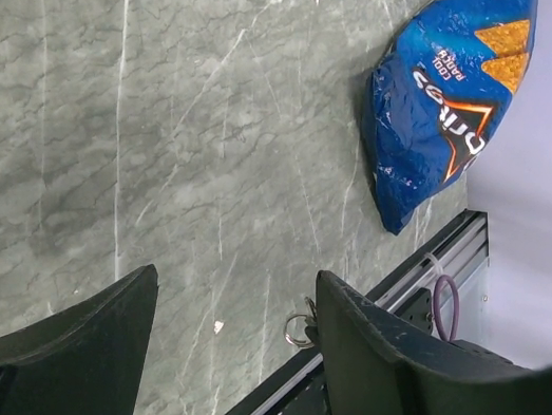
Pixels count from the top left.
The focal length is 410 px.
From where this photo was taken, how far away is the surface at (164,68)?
24.8 cm.

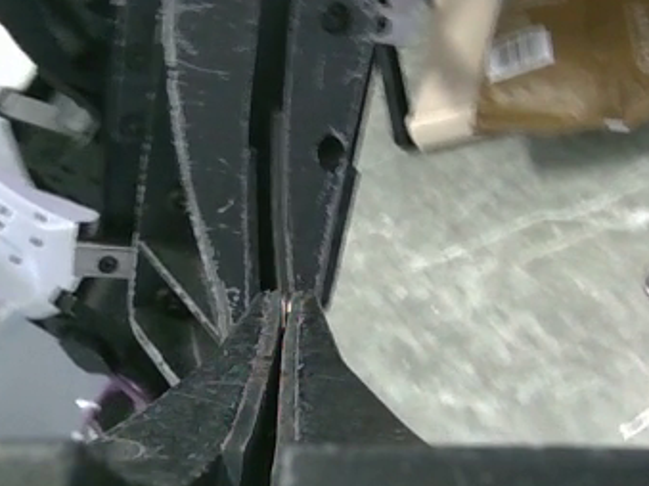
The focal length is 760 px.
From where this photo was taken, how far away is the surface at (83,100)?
29.2 cm.

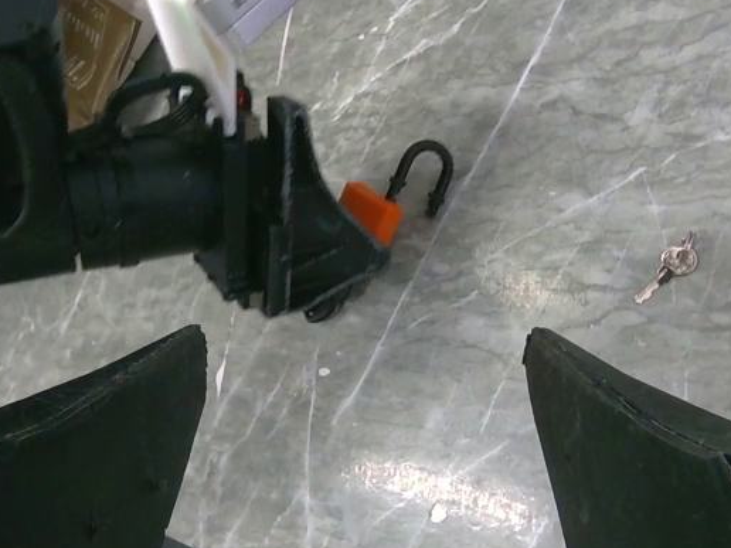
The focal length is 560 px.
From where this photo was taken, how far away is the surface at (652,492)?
7.7 cm.

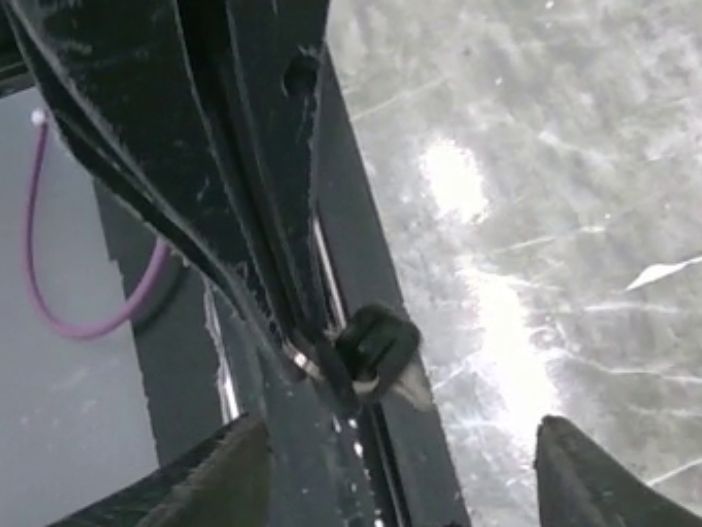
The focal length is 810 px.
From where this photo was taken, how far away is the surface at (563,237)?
36.8 cm.

